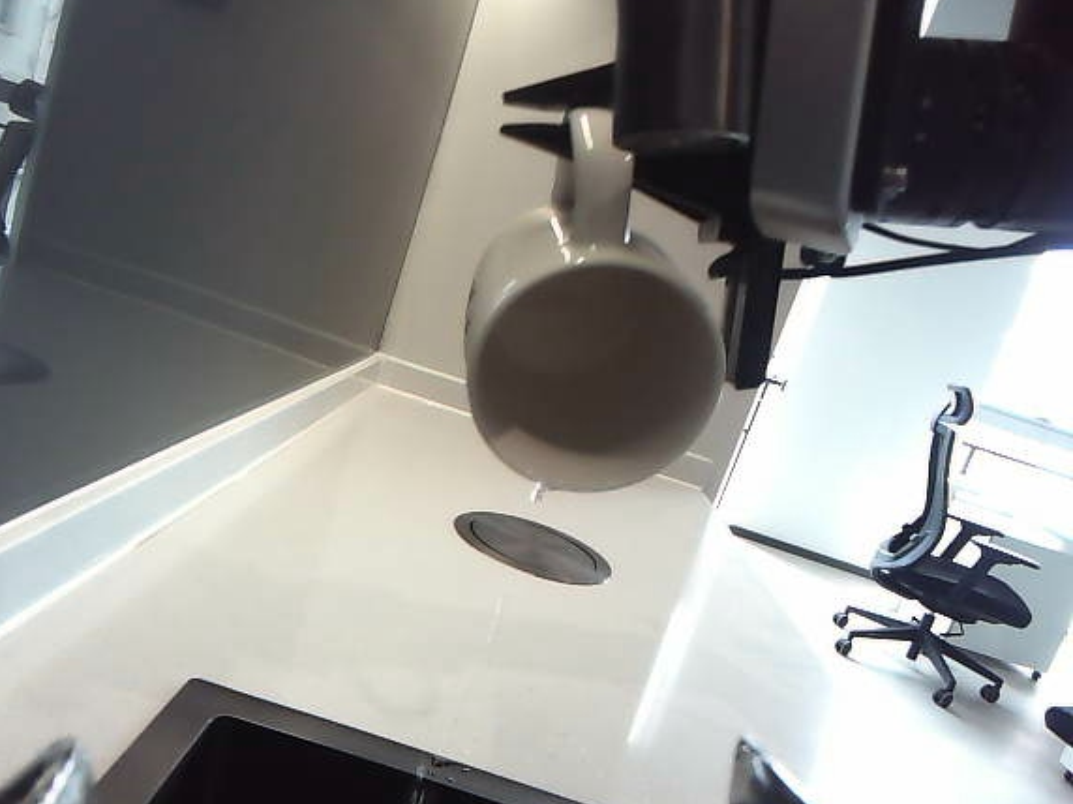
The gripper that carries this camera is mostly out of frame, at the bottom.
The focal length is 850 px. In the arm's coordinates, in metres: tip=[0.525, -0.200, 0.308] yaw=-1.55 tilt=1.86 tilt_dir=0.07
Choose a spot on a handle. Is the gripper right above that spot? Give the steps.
Handle: at (595, 158)
Spot straight below the gripper: below the picture
Offset right in the picture ≈ 0.025 m
Offset up in the picture ≈ 0.207 m
Picture right, in the arm's axes = (cos(yaw), sin(yaw)) = (cos(-1.55), sin(-1.55)) = (0.021, -1.000)
Picture up, in the arm's axes = (-sin(yaw), cos(yaw)) = (1.000, 0.021)
Move = offset right · picture right + offset up · picture up = 0.025 · (0.021, -1.000) + 0.207 · (1.000, 0.021) = (0.208, -0.021) m
Goal = tip + move = (0.525, -0.200) + (0.208, -0.021) = (0.733, -0.221) m
Distance to move = √(0.208² + (-0.021)²) = 0.209 m
Lined up (within 0.02 m)? 0.209 ≥ 0.02, so no
